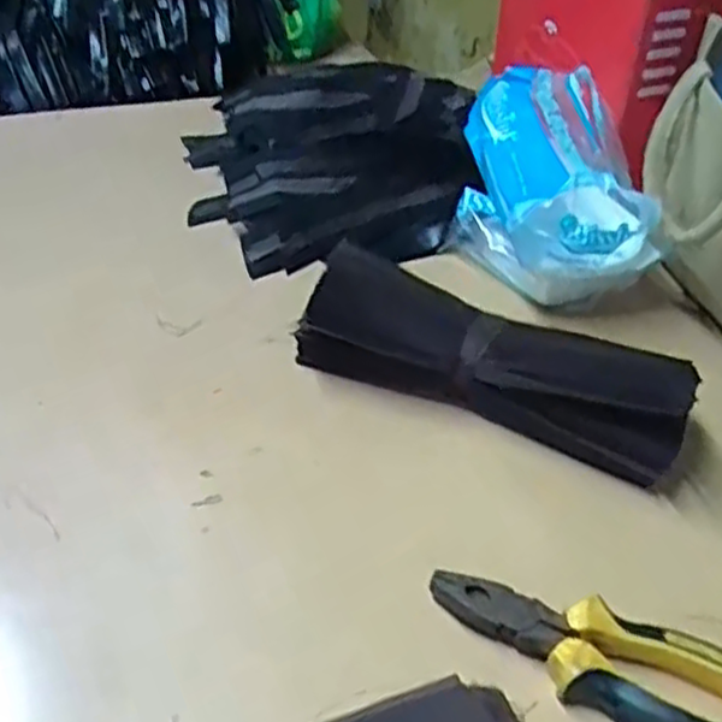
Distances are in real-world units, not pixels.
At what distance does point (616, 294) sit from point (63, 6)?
747mm

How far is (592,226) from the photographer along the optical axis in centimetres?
63.6

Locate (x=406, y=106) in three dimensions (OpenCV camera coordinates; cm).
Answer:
(4.3, -24.3, 81.0)

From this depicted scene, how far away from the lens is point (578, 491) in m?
0.562

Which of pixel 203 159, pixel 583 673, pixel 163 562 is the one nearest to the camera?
pixel 583 673

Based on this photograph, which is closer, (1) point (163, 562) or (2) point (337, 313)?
(1) point (163, 562)

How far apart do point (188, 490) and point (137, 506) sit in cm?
3.1

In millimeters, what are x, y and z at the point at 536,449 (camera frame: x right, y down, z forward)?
(119, 60, 584)

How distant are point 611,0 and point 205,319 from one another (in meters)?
0.450

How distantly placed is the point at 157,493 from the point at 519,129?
1.428ft

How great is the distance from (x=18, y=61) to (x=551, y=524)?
0.974m

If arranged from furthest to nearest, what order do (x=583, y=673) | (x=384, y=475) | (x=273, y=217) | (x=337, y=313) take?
1. (x=273, y=217)
2. (x=337, y=313)
3. (x=384, y=475)
4. (x=583, y=673)

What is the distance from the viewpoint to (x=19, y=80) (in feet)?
3.792

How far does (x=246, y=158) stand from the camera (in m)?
0.798

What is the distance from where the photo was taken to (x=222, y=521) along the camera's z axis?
0.518 meters

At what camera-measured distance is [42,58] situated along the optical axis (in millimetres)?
1131

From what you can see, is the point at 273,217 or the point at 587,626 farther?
the point at 273,217

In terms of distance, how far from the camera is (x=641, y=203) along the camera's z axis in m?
0.668

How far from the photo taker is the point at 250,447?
21.74 inches

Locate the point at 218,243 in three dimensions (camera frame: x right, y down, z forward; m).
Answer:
(-0.127, -0.104, 0.752)

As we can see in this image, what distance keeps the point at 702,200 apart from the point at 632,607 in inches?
13.47

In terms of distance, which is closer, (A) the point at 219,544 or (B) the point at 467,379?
(A) the point at 219,544

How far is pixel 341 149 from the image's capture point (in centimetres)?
79.3
